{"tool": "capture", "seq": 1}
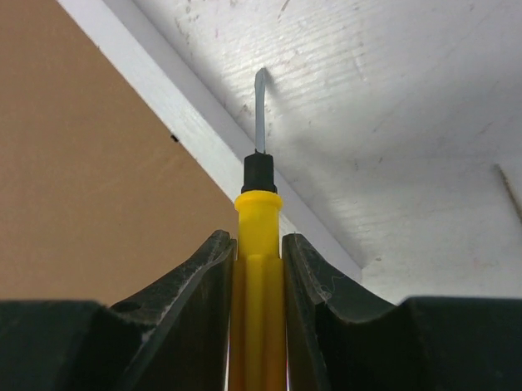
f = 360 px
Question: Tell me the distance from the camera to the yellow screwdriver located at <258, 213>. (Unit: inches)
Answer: 4.9 inches

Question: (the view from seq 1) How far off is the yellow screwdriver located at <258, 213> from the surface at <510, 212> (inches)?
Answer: 4.8 inches

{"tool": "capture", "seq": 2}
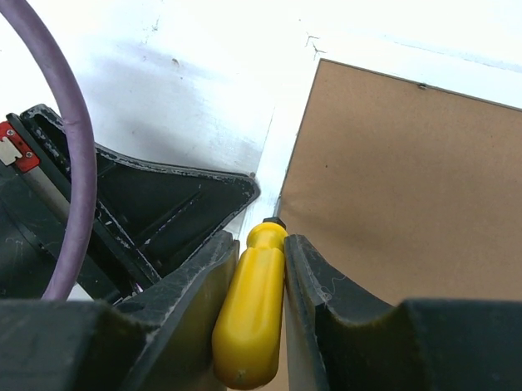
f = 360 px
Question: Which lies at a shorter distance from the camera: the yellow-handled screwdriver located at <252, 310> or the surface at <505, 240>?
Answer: the yellow-handled screwdriver located at <252, 310>

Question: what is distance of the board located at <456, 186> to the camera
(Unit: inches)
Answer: 8.0 inches

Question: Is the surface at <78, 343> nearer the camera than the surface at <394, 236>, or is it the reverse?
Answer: the surface at <78, 343>

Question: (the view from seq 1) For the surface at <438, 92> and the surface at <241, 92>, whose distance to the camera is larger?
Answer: the surface at <241, 92>

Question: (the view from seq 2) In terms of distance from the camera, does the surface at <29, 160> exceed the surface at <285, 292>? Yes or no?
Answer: yes

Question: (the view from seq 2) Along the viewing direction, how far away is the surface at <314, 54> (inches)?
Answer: 8.8 inches

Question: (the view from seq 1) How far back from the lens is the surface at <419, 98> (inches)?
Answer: 6.2 inches

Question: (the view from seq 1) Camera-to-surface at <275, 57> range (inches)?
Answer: 6.6 inches

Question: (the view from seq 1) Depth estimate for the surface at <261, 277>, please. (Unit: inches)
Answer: 4.6 inches

